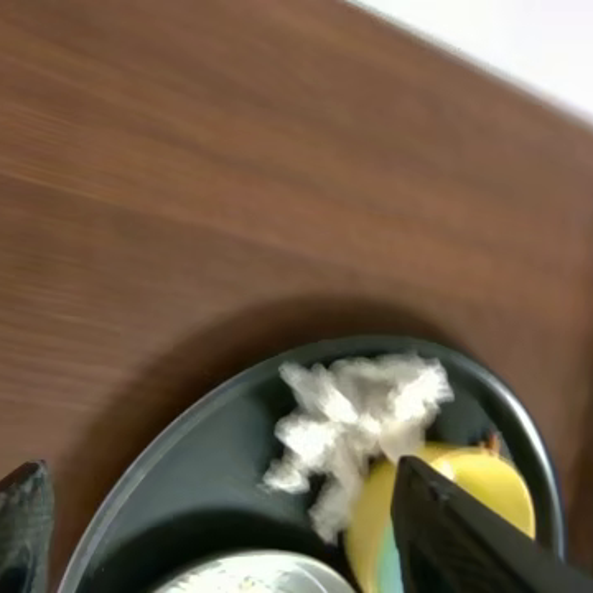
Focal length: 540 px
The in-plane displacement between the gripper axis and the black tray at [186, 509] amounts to 2 centimetres to the left and 16 centimetres down.
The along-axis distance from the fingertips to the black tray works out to 14 centimetres.
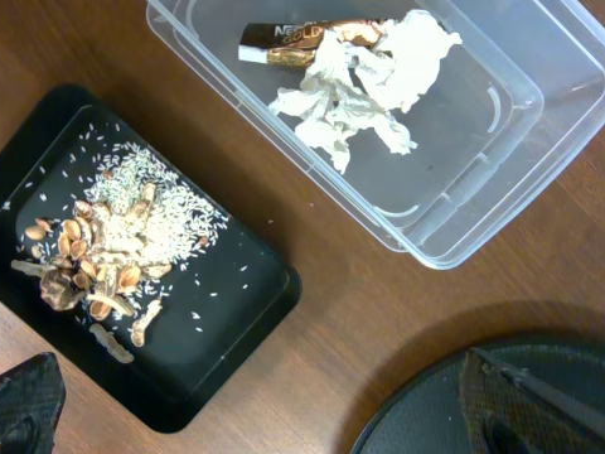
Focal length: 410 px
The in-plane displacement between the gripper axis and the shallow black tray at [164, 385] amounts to 10 centimetres to the left and 23 centimetres down.
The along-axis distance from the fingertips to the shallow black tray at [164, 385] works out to 21 centimetres.
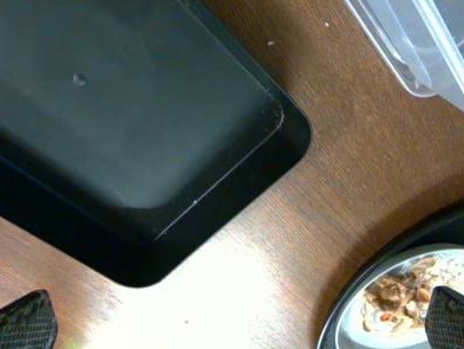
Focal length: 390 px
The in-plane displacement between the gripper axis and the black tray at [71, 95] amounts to 12 centimetres to the left and 1 centimetre up.
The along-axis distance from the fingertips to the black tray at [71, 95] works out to 19 centimetres.
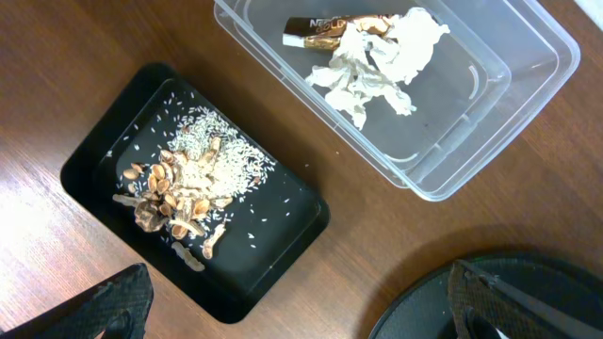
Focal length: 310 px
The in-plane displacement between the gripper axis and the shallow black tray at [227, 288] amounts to 10 centimetres to the left and 23 centimetres down.
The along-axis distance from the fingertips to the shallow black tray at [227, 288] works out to 21 centimetres.
